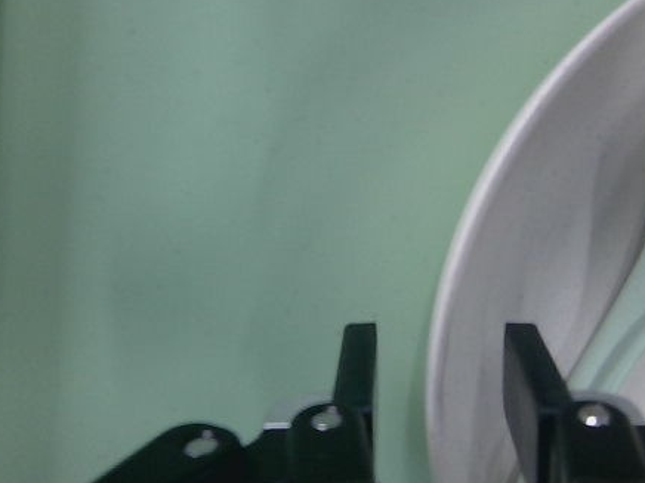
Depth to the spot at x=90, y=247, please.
The distance between the lens and the spot at x=90, y=247 is 14.2 centimetres.

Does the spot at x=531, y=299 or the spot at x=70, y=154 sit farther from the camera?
Measured from the camera, the farther of the spot at x=531, y=299 and the spot at x=70, y=154 is the spot at x=531, y=299.

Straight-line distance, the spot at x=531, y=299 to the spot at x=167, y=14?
As the crow flies, the spot at x=531, y=299 to the spot at x=167, y=14 is 10.1 centimetres.

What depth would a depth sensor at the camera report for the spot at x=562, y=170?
Seen from the camera, the spot at x=562, y=170 lies at a depth of 15.2 centimetres.

